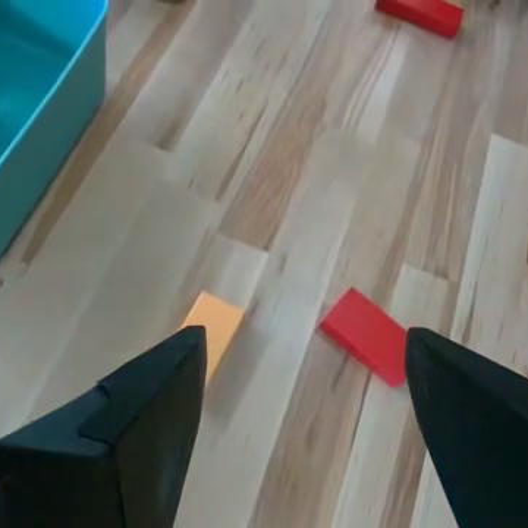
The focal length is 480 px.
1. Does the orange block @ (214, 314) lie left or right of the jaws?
left
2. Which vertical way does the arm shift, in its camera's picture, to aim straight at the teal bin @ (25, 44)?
up
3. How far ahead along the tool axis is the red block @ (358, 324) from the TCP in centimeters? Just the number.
16.5
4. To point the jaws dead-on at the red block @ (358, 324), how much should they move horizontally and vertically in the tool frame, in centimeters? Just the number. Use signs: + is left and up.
-4.2, -7.6
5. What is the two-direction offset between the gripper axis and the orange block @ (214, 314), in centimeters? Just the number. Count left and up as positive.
4.4, -6.5
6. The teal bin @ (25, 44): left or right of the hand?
left
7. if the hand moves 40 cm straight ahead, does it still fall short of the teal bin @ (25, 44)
No.
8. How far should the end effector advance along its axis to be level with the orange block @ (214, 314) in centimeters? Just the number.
15.6
